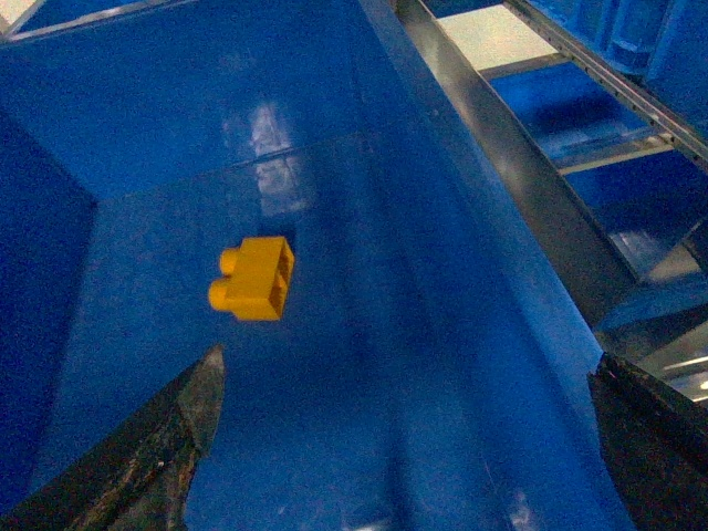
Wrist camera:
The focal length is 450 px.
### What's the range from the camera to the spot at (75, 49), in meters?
~0.383 m

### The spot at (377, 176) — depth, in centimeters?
~43.8 cm

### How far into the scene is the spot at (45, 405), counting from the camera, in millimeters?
~351 mm

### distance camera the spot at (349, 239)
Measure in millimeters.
~404 mm

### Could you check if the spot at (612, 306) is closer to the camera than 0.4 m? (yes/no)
yes

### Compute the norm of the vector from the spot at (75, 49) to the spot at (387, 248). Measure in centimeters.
~31.5 cm

